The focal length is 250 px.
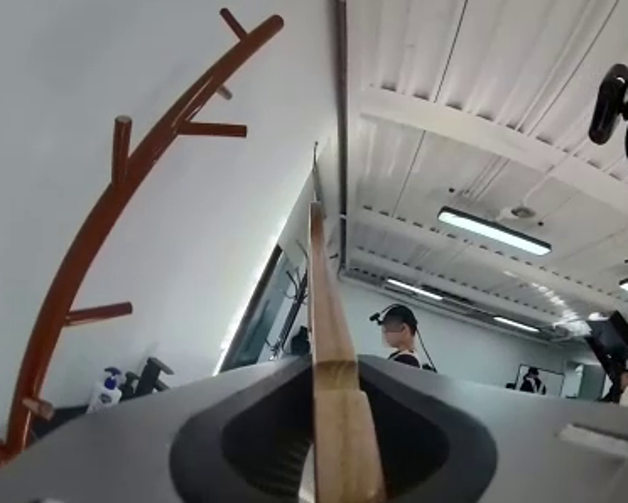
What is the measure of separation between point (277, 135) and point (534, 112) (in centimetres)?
161.4

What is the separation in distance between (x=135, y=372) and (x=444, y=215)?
240.9cm

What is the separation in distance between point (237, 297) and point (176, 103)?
1.203 m

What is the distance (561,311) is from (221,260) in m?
5.560

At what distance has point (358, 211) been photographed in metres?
3.364

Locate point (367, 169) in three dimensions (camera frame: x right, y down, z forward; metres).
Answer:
(0.547, -0.846, 2.517)

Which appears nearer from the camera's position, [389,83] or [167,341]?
[167,341]

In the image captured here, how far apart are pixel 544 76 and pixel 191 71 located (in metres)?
1.761

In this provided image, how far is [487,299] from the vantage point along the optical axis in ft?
13.541

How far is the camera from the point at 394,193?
270.4cm

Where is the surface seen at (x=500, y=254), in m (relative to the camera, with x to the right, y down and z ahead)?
(2.419, 0.060, 2.864)

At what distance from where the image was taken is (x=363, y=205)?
3.239m

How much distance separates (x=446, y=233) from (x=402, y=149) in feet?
4.953

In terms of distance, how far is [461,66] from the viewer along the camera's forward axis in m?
1.169

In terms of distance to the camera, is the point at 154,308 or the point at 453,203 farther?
the point at 453,203

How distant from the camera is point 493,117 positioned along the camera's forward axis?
1.363m

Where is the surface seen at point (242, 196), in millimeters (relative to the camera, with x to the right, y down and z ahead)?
(-314, -237, 1078)

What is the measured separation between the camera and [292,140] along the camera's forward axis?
1343 millimetres

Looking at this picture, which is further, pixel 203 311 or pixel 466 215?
pixel 466 215

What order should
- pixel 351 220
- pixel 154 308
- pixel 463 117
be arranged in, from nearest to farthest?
1. pixel 154 308
2. pixel 463 117
3. pixel 351 220

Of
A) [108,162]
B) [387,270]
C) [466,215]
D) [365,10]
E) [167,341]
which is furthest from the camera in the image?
[387,270]

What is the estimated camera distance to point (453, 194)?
2.293m

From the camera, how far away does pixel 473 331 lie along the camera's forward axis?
4589mm
